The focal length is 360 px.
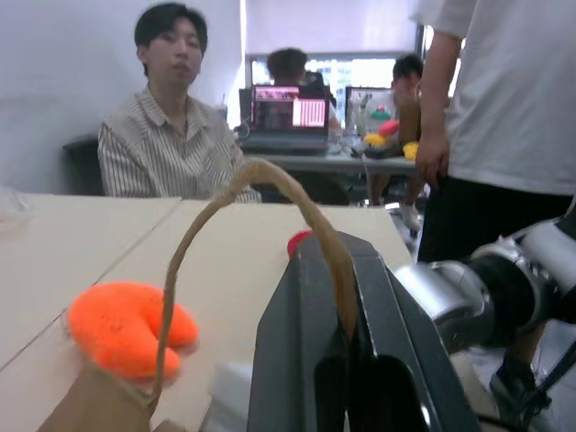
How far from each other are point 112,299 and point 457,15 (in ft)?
2.850

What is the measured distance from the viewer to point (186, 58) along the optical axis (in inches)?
34.95

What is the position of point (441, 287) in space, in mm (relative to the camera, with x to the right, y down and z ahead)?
(104, 49, 245)

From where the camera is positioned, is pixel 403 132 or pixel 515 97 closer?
pixel 515 97

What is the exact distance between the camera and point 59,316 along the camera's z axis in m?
0.370

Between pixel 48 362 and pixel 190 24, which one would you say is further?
pixel 190 24

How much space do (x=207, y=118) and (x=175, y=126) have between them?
10.2cm

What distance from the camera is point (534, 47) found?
28.30 inches

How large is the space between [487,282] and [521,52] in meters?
0.689

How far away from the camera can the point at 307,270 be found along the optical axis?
0.234 feet

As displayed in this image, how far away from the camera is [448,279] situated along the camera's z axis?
25.3 cm

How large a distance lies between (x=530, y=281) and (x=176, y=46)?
2.911ft

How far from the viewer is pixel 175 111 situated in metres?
0.943

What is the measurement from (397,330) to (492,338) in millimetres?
244

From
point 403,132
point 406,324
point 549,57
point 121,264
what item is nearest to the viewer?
point 406,324

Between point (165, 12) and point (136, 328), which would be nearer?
point (136, 328)

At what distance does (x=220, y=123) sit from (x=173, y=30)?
26.1 cm

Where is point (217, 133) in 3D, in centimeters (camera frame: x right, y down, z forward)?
(-19.8, -23.2, 102.2)

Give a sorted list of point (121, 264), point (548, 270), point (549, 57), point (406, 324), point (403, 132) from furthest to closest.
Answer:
point (403, 132), point (549, 57), point (121, 264), point (548, 270), point (406, 324)

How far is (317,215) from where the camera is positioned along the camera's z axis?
0.076 metres

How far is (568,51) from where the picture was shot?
2.294 feet

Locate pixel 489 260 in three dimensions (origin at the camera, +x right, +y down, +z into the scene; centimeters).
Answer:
(15.3, 3.4, 27.5)

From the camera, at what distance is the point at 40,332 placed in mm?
346
